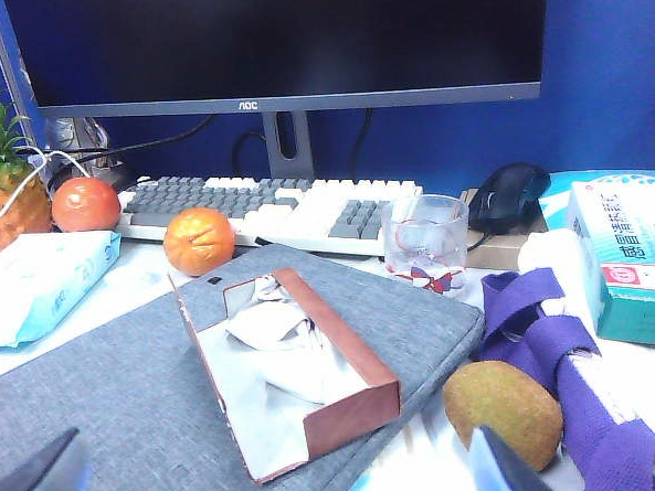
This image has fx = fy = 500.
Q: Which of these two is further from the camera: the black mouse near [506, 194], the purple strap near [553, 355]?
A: black mouse
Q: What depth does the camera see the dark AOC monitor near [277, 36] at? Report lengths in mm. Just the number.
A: 526
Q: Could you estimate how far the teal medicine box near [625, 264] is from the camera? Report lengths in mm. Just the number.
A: 317
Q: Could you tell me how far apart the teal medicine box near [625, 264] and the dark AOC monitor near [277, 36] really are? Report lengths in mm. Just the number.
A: 392
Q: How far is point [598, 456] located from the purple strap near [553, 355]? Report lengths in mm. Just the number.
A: 76
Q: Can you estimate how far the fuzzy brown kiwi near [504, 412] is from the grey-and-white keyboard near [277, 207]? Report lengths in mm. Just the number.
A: 406
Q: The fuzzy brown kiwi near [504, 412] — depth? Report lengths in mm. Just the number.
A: 283
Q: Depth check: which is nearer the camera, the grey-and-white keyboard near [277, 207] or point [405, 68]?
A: point [405, 68]
